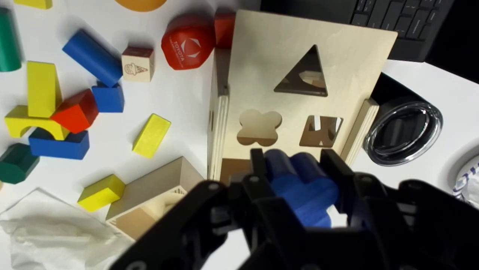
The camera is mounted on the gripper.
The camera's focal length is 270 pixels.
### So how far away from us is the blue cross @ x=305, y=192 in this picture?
The camera is 136 millimetres from the blue cross @ x=305, y=192.

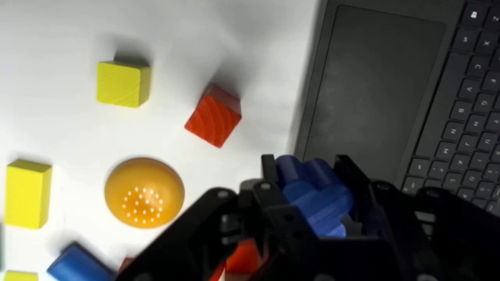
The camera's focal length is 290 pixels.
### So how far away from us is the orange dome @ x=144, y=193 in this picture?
The camera is 248 millimetres from the orange dome @ x=144, y=193.

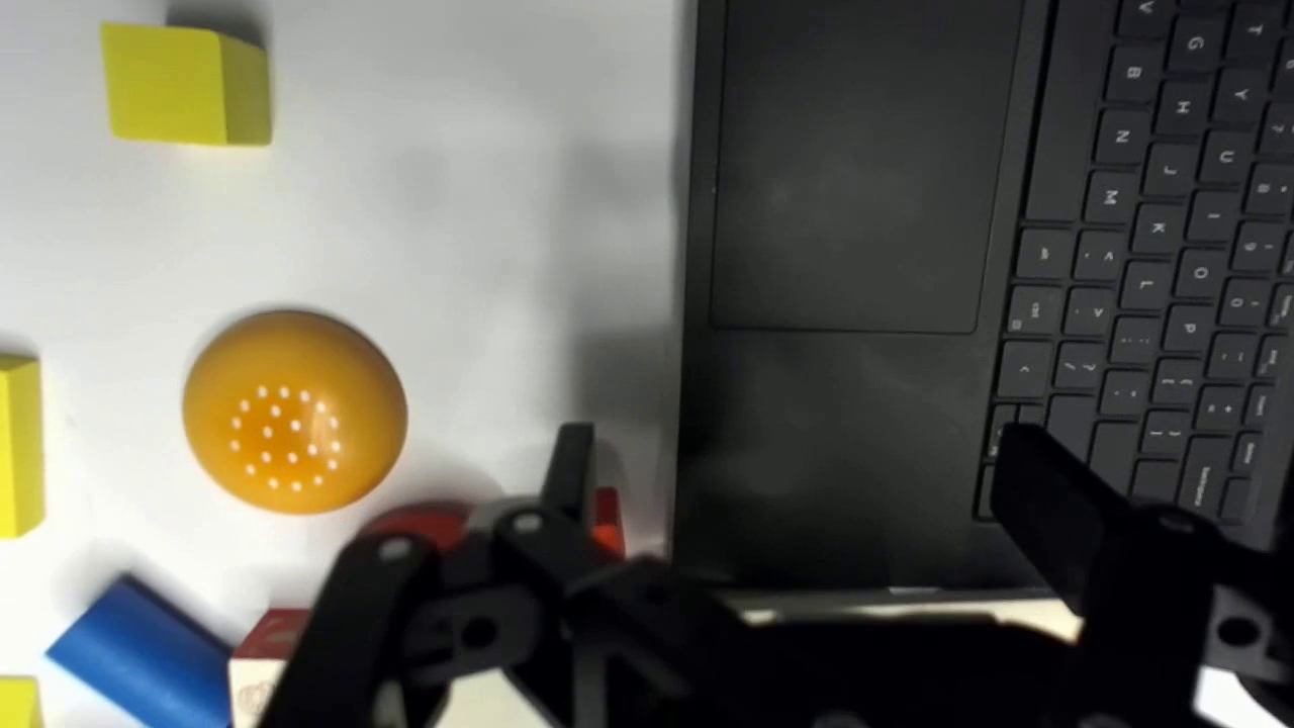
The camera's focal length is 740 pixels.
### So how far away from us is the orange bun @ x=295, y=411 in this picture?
The camera is 234 millimetres from the orange bun @ x=295, y=411.

